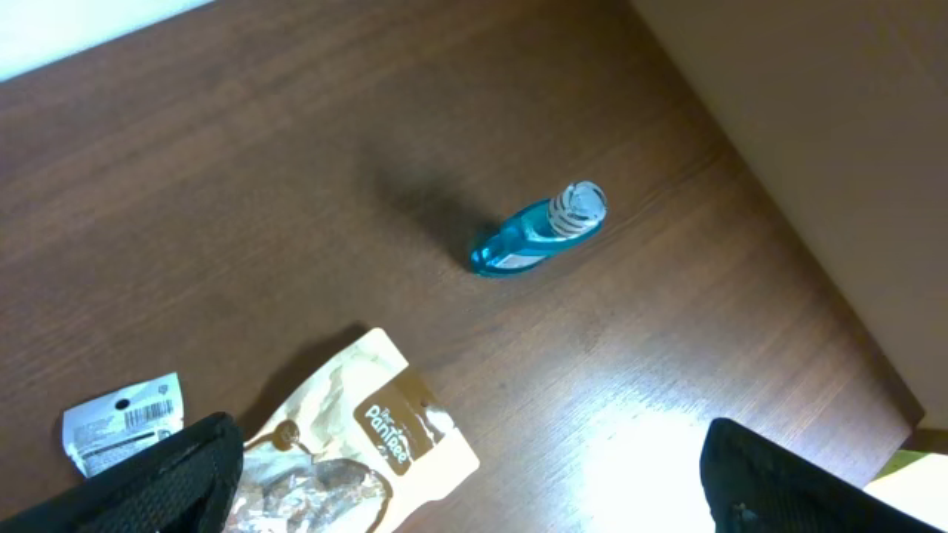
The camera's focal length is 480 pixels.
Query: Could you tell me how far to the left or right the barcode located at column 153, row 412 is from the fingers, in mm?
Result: 250 mm left
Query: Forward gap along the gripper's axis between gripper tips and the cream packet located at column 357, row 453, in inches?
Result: 8.4 in
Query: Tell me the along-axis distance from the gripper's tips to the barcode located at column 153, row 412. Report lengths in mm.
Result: 219 mm
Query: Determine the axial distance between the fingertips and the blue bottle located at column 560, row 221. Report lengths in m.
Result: 0.240 m
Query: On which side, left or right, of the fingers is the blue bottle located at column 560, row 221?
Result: right
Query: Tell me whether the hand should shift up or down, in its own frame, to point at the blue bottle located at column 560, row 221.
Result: down
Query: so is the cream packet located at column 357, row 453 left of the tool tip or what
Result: yes
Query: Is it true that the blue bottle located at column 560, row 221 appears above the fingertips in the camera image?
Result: yes
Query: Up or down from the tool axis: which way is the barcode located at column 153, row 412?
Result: down
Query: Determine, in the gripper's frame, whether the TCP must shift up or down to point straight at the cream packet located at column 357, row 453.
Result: down
